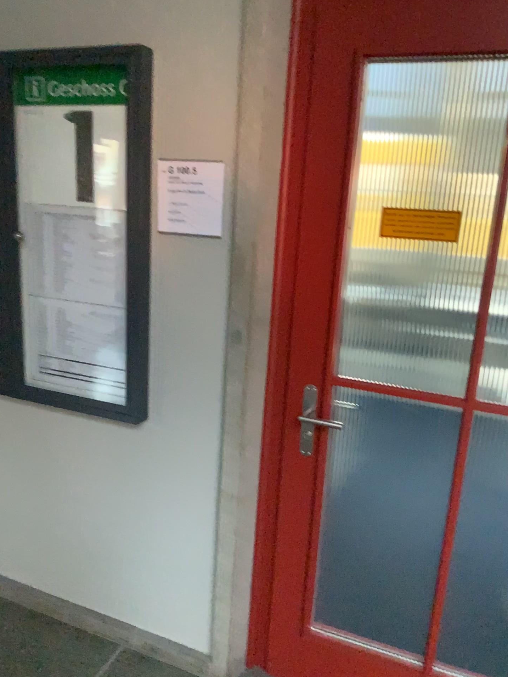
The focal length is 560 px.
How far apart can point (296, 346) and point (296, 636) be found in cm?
99

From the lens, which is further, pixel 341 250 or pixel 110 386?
pixel 110 386

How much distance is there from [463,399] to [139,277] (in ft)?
3.25

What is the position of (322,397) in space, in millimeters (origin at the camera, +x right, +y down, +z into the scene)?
(206, 175, 1686)

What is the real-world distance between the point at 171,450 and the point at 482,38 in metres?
1.46

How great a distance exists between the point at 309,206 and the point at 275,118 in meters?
0.26

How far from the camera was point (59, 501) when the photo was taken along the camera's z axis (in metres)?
2.10

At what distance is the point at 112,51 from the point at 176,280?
68cm

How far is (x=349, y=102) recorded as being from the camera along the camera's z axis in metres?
1.48

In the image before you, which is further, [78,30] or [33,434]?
[33,434]

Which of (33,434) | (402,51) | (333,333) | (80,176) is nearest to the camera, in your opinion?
(402,51)

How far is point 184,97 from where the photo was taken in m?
1.59

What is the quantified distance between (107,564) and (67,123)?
153cm

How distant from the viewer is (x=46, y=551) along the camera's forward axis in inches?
85.7

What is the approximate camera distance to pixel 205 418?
1.79m

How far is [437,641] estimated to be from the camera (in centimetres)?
173

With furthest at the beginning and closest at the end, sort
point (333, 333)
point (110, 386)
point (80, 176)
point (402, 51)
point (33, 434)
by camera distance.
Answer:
point (33, 434)
point (110, 386)
point (80, 176)
point (333, 333)
point (402, 51)

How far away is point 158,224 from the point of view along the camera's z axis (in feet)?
5.57

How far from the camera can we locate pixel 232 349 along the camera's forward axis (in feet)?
5.54

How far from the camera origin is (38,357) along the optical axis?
1.98m

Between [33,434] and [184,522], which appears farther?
[33,434]

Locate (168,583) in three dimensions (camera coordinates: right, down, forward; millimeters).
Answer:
(-299, 859, 1988)

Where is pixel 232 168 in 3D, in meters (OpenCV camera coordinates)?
(-0.06, -0.48, 1.58)
